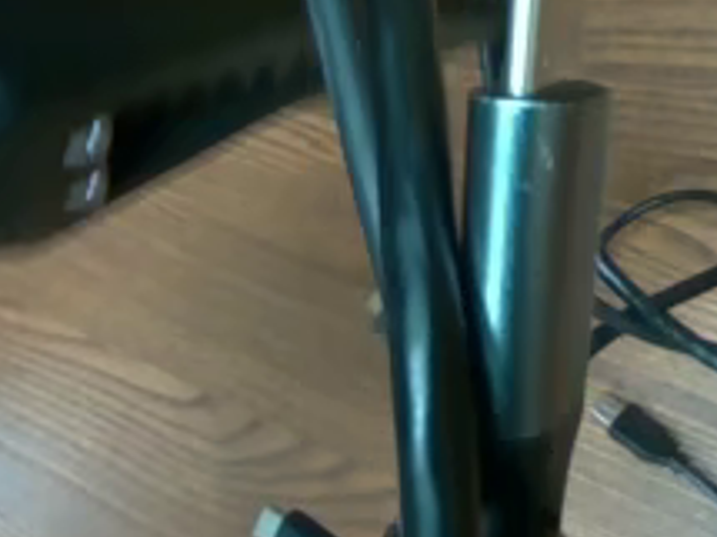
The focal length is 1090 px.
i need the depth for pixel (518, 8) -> About 81 mm
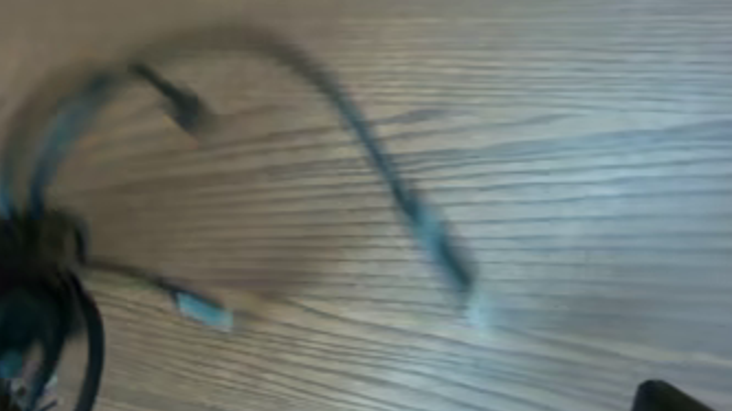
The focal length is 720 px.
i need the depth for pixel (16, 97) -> About 516 mm
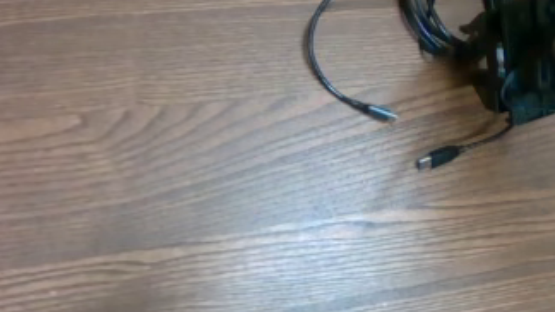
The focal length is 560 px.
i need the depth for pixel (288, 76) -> About 535 mm
